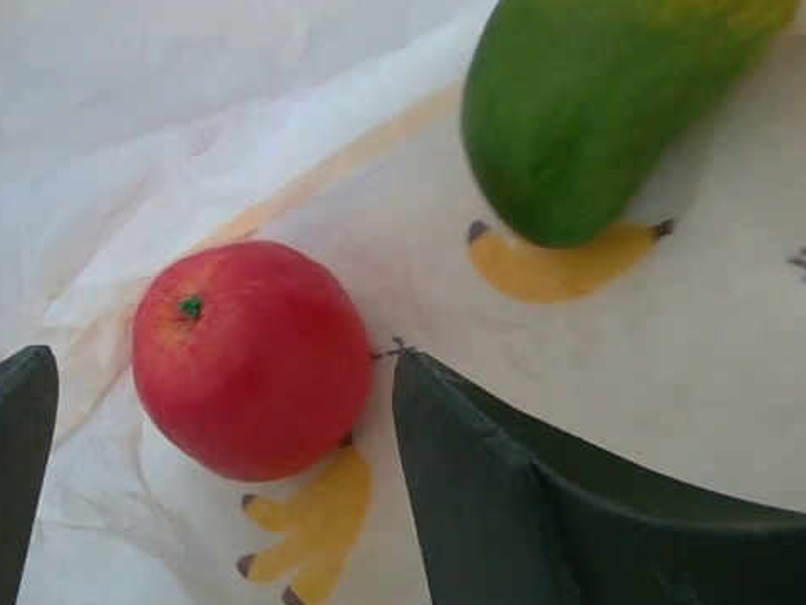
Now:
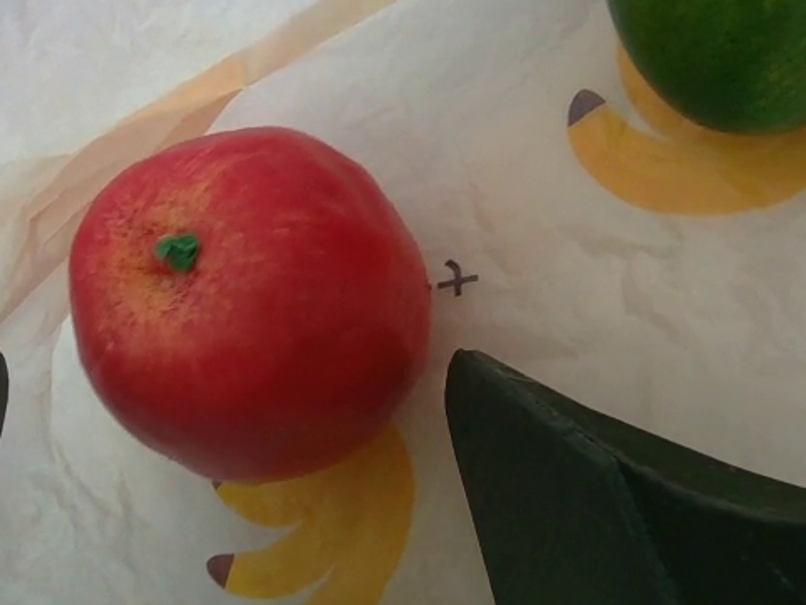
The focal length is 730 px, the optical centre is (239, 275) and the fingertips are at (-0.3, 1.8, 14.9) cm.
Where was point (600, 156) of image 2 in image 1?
[488, 265]
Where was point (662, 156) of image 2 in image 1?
[524, 263]
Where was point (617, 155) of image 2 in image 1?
[498, 264]
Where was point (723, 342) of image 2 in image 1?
[565, 384]
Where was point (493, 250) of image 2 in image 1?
[424, 330]
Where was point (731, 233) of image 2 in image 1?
[565, 314]
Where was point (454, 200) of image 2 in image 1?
[398, 296]
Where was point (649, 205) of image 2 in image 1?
[519, 297]
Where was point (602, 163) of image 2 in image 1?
[489, 270]
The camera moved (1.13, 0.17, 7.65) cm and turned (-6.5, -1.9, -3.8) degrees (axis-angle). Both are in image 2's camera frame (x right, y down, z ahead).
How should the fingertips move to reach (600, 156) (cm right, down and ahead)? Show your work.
Same point in image 1: (488, 265)
Lens distortion: small
Without the rotation = (488, 265) rotated by (6.5, 1.9, 3.8) degrees = (520, 199)
Disparity in x = 520 - 600 = -80 px
Pixels from centre = 520 - 239 = 281 px
Depth = (focal length · move right - pixels from centre · move ahead) / disparity = (730 · 1.13 - 281 · 7.65) / (-80) = (824.9 - 2149.65) / (-80) = -1324.75 / (-80) = 16.6 cm
Right of the camera = (x - centre x) · depth / focal length = (600 - 239) · 16.6 / 730 = 8.2 cm
Down from the camera = (y - centre y) · depth / focal length = (156 - 275) · 16.6 / 730 = -2.7 cm
From the fingertips = (right, down, depth) - fingertips = (8.2, -2.7, 16.6) - (-0.3, 1.8, 14.9) = (8.5, -4.5, 1.7) cm
Between the fingers? no
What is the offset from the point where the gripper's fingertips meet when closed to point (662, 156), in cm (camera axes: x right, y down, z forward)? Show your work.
Same point in image 1: (524, 263)
Lens distortion: small
Without the rotation = (524, 263) rotated by (6.5, 1.9, 3.8) degrees = (557, 199)
Disparity in x = 557 - 662 = -105 px
Pixels from centre = 557 - 239 = 318 px
Depth = (focal length · move right - pixels from centre · move ahead) / disparity = (730 · 1.13 - 318 · 7.65) / (-105) = (824.9 - 2432.7) / (-105) = -1607.8 / (-105) = 15.3 cm
Right of the camera = (x - centre x) · depth / focal length = (662 - 239) · 15.3 / 730 = 8.9 cm
Down from the camera = (y - centre y) · depth / focal length = (156 - 275) · 15.3 / 730 = -2.5 cm
From the fingertips = (right, down, depth) - fingertips = (8.9, -2.5, 15.3) - (-0.3, 1.8, 14.9) = (9.2, -4.3, 0.4) cm
Between the fingers? no
